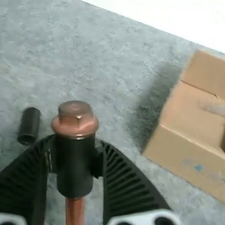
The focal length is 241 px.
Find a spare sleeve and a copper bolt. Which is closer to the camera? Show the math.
Spare sleeve: at (28, 125), depth ≈ 22.8 cm
Copper bolt: at (75, 119), depth ≈ 9.5 cm
Compare the depths: 9.5 < 22.8
Closer to the camera: copper bolt
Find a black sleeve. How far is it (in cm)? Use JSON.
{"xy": [74, 163], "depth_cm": 10.3}
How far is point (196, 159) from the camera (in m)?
0.203
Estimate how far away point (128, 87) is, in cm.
31.0
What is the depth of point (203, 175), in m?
0.210
